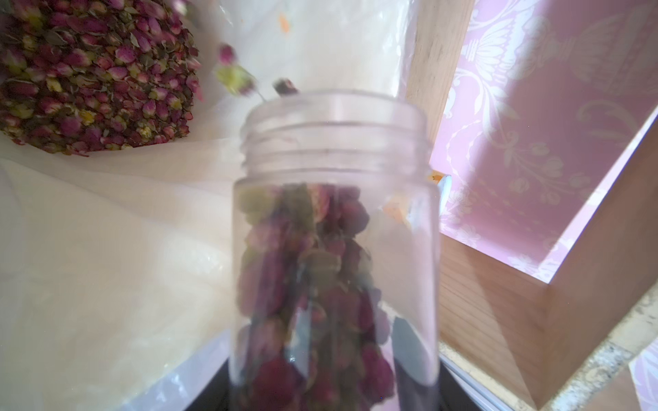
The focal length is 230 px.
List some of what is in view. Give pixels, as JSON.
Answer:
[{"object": "clear jar", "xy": [334, 220]}]

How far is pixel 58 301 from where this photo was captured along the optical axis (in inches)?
3.46

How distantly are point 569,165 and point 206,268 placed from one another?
43.1cm

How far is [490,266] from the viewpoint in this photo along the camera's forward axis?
1.122 feet

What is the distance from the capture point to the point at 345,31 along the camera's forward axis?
137 millimetres

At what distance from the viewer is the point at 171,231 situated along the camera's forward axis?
0.394 ft

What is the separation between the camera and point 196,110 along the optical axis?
254 millimetres

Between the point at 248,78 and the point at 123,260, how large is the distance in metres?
0.153

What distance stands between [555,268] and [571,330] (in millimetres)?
215

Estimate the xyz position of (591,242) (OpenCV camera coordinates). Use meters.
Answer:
(0.277, 0.040, 0.243)

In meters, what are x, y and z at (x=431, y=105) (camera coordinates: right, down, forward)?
(0.138, -0.121, 0.312)

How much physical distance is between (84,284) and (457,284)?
1.134ft

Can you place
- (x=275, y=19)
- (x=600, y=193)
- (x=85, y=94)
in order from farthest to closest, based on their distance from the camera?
(x=600, y=193) → (x=85, y=94) → (x=275, y=19)

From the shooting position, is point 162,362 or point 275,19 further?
point 275,19

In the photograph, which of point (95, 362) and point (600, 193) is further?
point (600, 193)

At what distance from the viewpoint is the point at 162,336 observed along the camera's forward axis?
0.091 metres

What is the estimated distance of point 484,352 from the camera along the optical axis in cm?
22.4

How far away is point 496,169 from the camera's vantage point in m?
0.362
